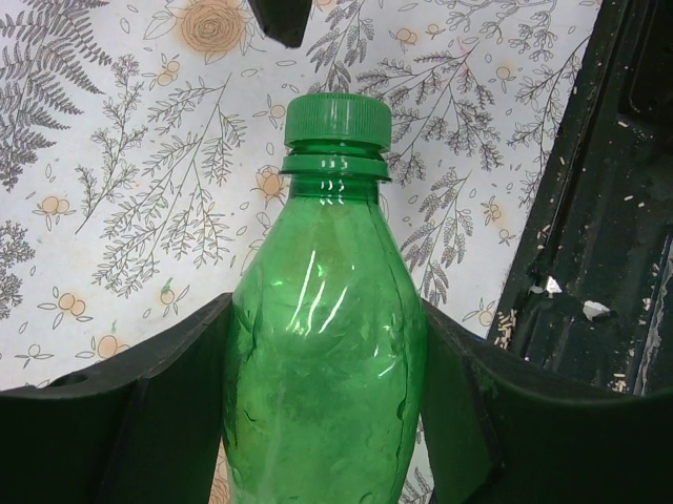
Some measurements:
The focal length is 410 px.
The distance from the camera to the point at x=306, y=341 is 97 mm.
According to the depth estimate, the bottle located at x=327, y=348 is 97 mm from the camera.
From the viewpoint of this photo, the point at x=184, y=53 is 267 mm away.
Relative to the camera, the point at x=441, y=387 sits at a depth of 107 mm.
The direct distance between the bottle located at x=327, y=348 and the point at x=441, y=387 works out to 34 mm.
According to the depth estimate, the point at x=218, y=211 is 247 mm from the camera.
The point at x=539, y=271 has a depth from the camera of 247 mm.
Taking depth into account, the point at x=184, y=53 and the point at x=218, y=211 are 112 mm apart.
